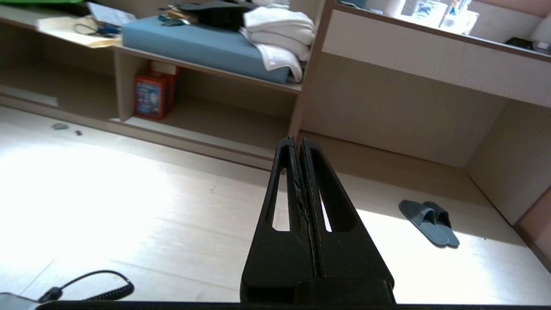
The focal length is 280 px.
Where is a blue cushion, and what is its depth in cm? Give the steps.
Position in the image: (205, 45)
Edge pixels: (123, 26), (261, 58)
Apparent size = √((261 − 123)² + (58 − 26)²) = 142 px
True size ≈ 56.9 cm
Depth = focal length × true size / apparent size = 280 × 56.9 / 142 = 112.2 cm
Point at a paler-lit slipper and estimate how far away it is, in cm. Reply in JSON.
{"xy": [419, 213], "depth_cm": 125.1}
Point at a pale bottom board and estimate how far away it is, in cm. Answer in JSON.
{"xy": [146, 207], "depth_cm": 101.0}
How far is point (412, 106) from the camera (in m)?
1.657
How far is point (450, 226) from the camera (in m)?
1.270
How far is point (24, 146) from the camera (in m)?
1.138
